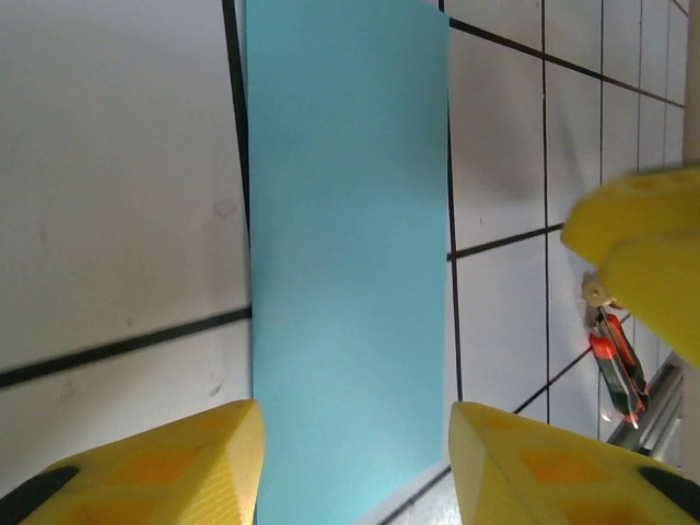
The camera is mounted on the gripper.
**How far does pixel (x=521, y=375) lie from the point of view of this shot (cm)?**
25.0

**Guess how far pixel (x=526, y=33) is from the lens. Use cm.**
23.1

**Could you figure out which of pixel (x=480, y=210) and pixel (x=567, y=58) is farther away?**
pixel (x=567, y=58)

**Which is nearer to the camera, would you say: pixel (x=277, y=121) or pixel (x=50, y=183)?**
pixel (x=50, y=183)

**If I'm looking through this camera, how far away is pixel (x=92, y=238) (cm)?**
9.6

